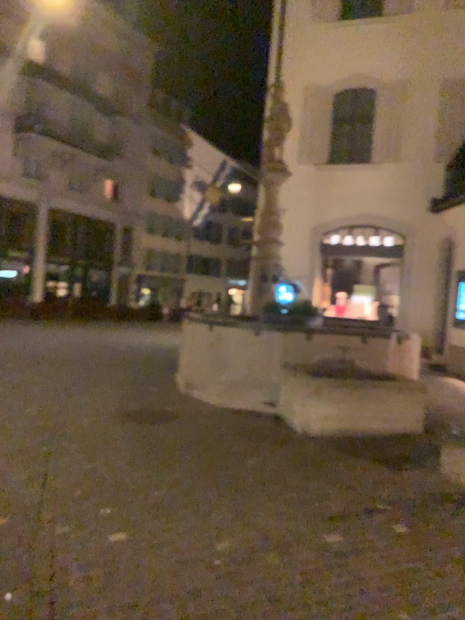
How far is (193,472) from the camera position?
4.36 meters

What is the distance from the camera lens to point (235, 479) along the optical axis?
13.9ft

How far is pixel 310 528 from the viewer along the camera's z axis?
3.44 metres

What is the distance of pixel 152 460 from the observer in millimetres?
4578

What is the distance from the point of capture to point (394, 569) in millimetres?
3004

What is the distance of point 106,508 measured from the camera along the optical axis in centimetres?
361

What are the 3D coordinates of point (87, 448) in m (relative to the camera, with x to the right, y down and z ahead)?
(-1.30, 1.30, 4.72)

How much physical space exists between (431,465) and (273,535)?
2.12 m

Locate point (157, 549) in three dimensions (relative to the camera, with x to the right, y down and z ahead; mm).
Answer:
(-437, 1452, 3088)

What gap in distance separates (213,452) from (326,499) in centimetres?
127

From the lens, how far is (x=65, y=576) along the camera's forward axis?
2799 millimetres

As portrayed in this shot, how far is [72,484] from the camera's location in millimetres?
3986

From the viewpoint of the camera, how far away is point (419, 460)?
4.90 metres

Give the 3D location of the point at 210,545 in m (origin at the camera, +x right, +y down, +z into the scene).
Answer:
(-0.13, 1.46, 3.16)
